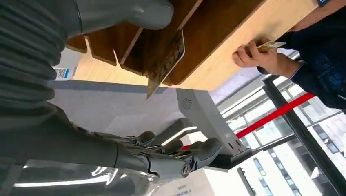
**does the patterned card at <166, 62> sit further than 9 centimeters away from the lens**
Yep

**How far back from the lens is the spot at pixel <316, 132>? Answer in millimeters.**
~3674 millimeters

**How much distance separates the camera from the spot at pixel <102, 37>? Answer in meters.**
~0.182 meters

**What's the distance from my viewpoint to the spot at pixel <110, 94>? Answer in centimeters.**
~199.0 centimeters

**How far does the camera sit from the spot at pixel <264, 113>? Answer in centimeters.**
~447.2 centimeters

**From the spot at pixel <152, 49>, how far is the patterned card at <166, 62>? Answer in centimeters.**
~3.8 centimeters

